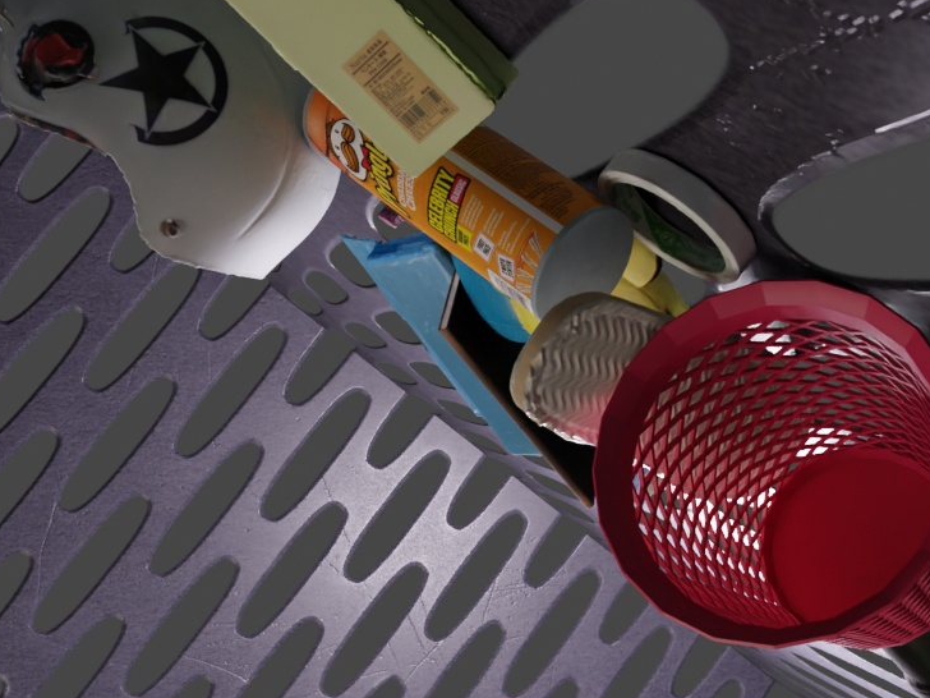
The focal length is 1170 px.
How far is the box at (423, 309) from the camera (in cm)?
99.2
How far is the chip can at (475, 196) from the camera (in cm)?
69.1
